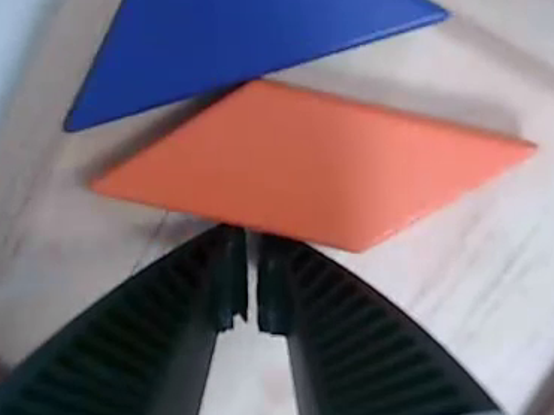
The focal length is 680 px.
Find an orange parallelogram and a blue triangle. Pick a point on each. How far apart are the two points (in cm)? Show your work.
Orange parallelogram: pixel (317, 163), depth: about 12.7 cm
Blue triangle: pixel (236, 6), depth: about 12.4 cm
Offset in the image plane: about 3.3 cm
Depth offset = 12.7 - 12.4 = 0.3 cm
Distance = sqrt(offset in the image plane^2 + depth offset^2) = sqrt(3.3^2 + 0.3^2) = 3.3 cm
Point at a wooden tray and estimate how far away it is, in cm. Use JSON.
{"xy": [27, 142], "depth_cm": 13.3}
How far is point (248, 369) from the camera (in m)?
0.139
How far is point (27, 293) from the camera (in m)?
0.141
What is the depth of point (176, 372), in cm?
9.4
